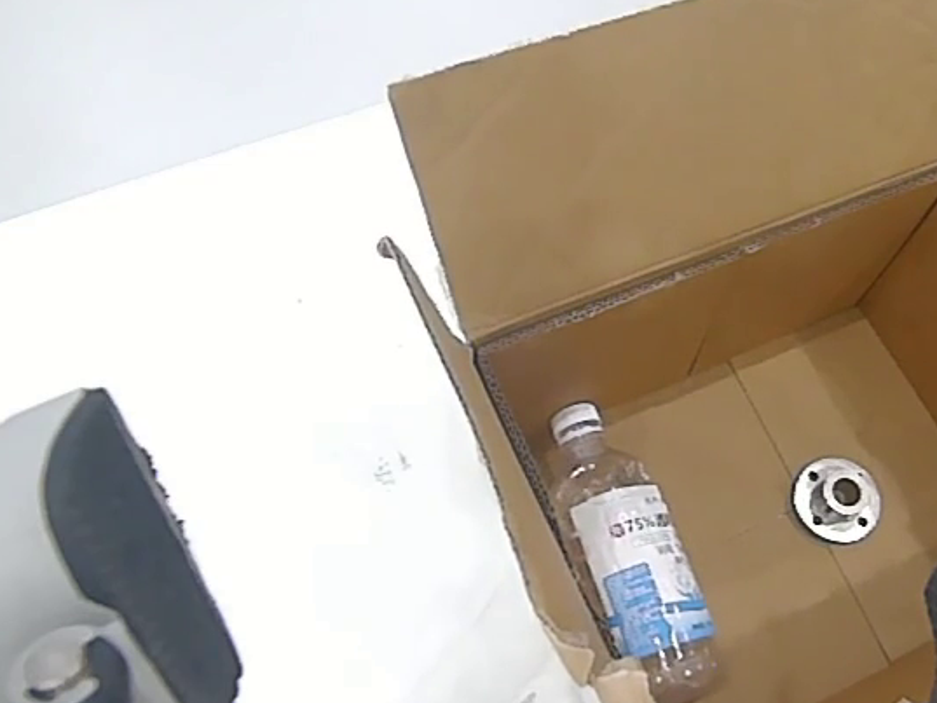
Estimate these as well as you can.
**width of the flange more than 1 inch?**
Yes.

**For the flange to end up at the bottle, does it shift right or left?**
left

